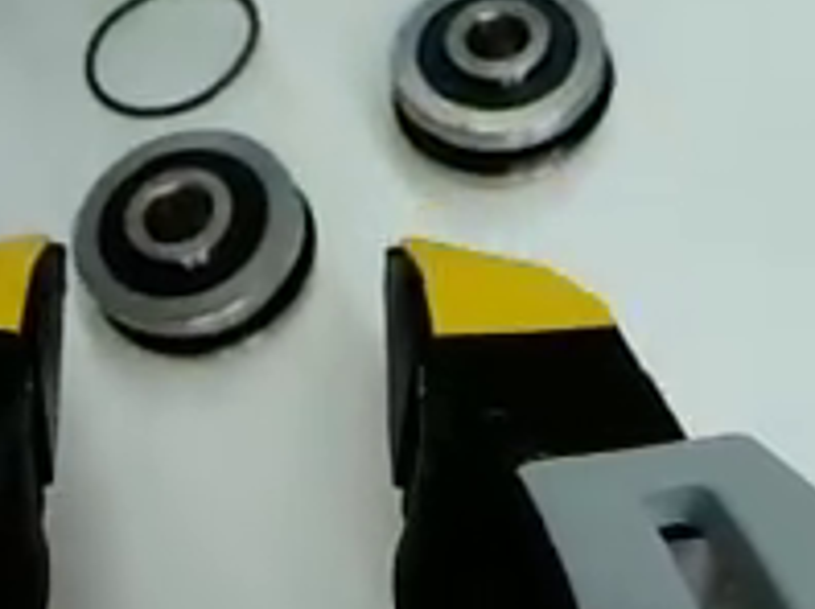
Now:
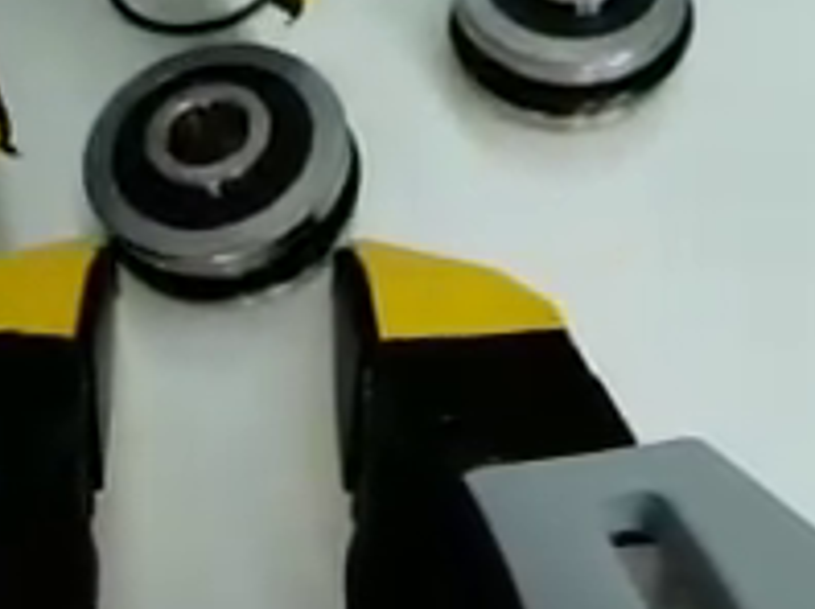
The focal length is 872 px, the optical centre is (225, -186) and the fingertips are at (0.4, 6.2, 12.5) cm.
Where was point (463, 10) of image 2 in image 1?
[400, 90]
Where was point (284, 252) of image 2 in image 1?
[254, 311]
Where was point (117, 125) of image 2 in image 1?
[100, 208]
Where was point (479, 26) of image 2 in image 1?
[415, 105]
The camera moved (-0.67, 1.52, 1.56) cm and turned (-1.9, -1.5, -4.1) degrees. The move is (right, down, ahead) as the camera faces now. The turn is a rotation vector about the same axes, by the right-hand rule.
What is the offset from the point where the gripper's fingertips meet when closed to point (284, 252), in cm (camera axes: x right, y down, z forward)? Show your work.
Same point in image 1: (254, 311)
Lens distortion: too large to triangulate
Depth by eye ≈ 11.3 cm
Right of the camera ≈ 0.8 cm
Down from the camera ≈ 6.2 cm
From the fingertips = (right, down, depth) − fingertips = (0.8, 6.2, 11.3) − (0.4, 6.2, 12.5) = (0.4, 0.0, -1.2) cm
Between the fingers? yes
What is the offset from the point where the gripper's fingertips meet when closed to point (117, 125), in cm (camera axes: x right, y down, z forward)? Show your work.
Same point in image 1: (100, 208)
Lens distortion: too large to triangulate
Depth by eye ≈ 13.3 cm
Right of the camera ≈ -1.7 cm
Down from the camera ≈ 5.0 cm
From the fingertips = (right, down, depth) − fingertips = (-1.7, 5.0, 13.3) − (0.4, 6.2, 12.5) = (-2.1, -1.2, 0.8) cm
Between the fingers? maybe
